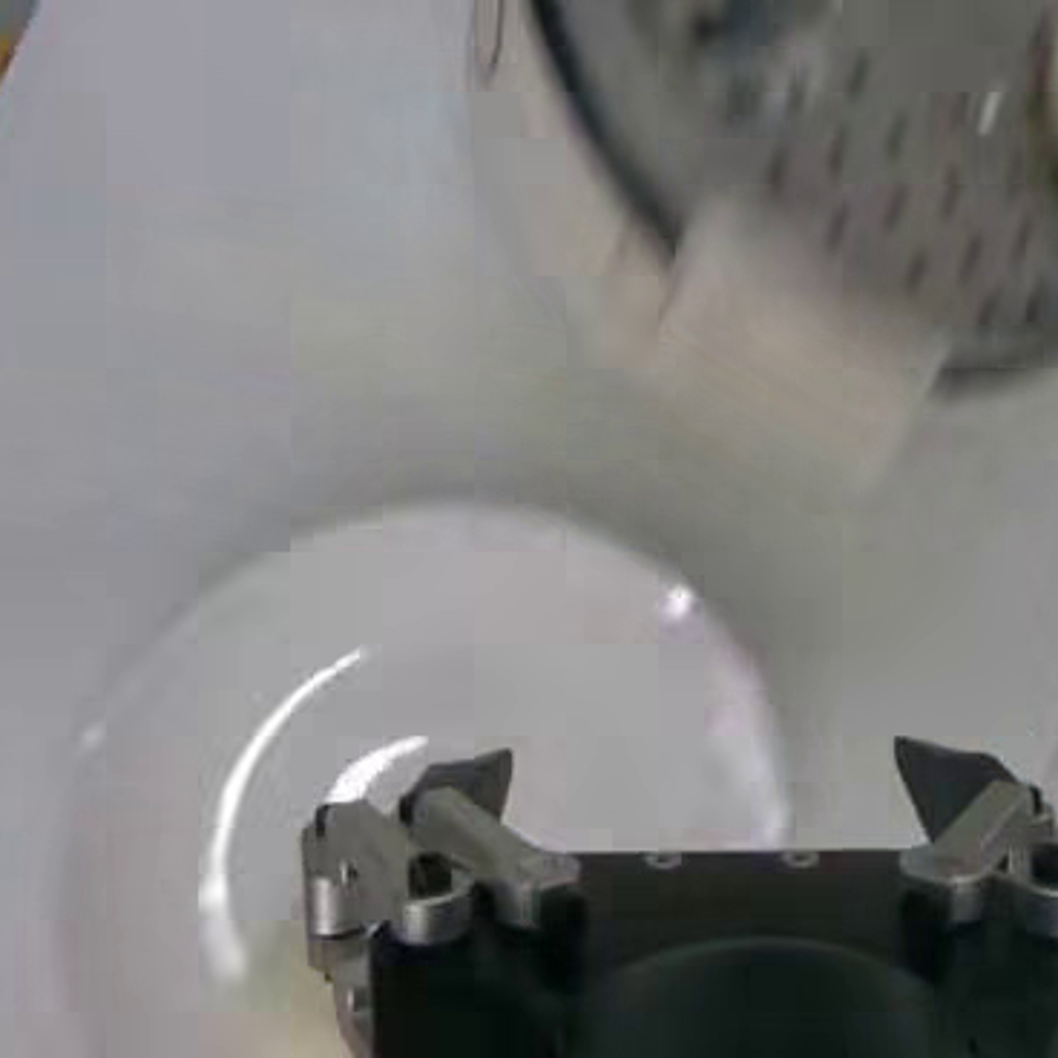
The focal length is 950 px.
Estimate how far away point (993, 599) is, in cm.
52.0
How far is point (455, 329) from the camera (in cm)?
42.0
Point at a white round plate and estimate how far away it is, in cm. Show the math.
Position in the image: (449, 633)
Edge pixels: (60, 924), (701, 612)
Size in the image = sqrt((701 - 60)**2 + (924 - 612)**2) = 713 px
True size ~ 28.9 cm
Depth = focal length * true size / size in the image = 950 * 28.9 / 713 = 38.5 cm
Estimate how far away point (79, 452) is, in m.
0.373
